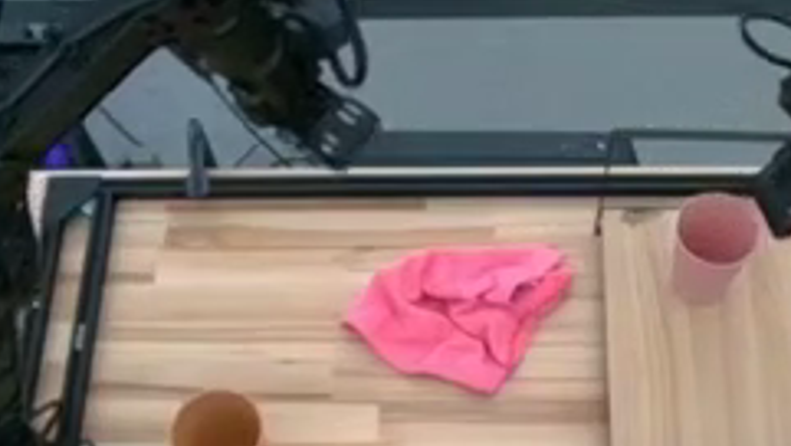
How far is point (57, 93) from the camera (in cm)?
67.1
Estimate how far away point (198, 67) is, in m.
0.863
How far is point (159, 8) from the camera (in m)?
0.664
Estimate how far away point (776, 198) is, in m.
0.798
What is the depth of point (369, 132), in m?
0.817
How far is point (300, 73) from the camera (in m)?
0.821
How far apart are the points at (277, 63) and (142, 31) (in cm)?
12.7
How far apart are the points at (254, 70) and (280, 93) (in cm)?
3.8
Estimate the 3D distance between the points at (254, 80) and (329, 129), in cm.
6.7
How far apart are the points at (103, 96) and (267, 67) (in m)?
0.133
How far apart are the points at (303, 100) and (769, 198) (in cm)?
37.2
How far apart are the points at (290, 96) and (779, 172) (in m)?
0.384
